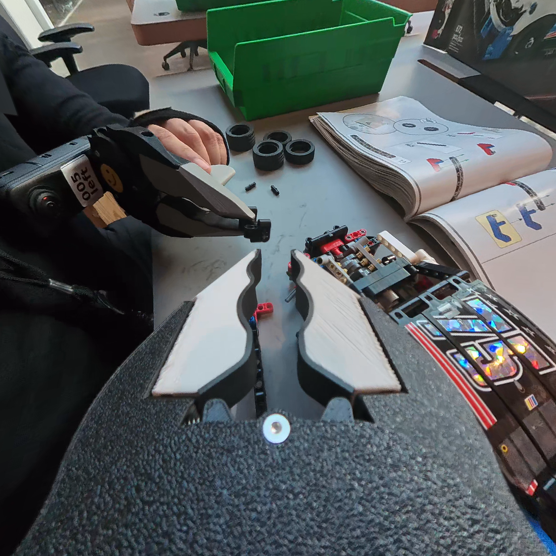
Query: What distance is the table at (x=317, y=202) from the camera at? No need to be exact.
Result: Estimated at 12 in.
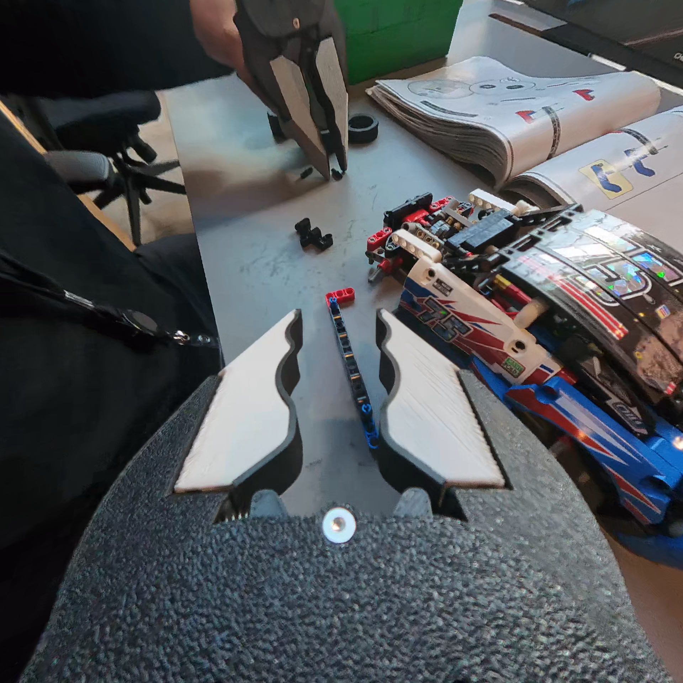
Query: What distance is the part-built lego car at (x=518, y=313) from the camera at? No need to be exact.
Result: Estimated at 6 in.
